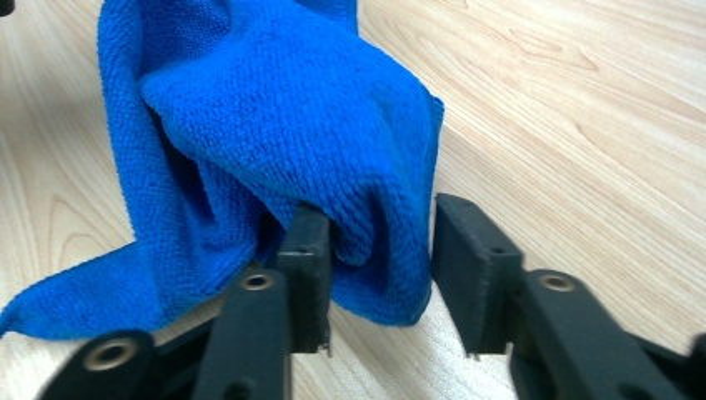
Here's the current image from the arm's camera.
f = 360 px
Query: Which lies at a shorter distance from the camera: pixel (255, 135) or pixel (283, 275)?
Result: pixel (283, 275)
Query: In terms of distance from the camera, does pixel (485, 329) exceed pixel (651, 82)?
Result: no
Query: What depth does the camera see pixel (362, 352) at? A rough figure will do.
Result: 138 millimeters
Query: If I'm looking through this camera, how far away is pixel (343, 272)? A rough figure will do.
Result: 106 millimeters
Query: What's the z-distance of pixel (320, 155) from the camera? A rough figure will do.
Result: 89 millimeters
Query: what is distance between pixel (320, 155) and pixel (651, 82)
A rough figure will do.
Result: 223 millimeters
